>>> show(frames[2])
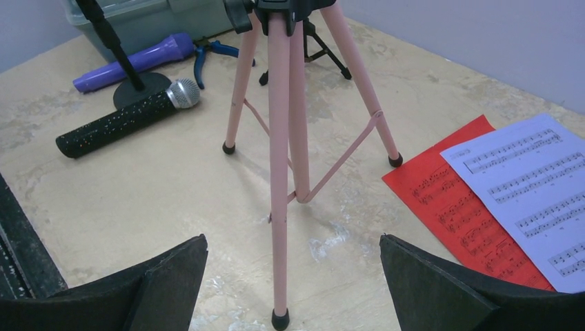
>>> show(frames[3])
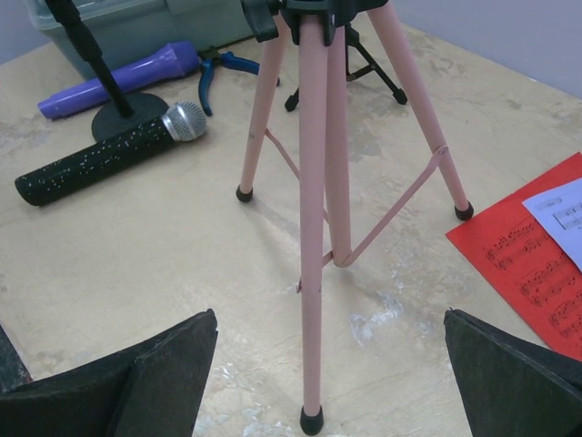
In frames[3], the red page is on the right.
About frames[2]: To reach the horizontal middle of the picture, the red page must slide left.
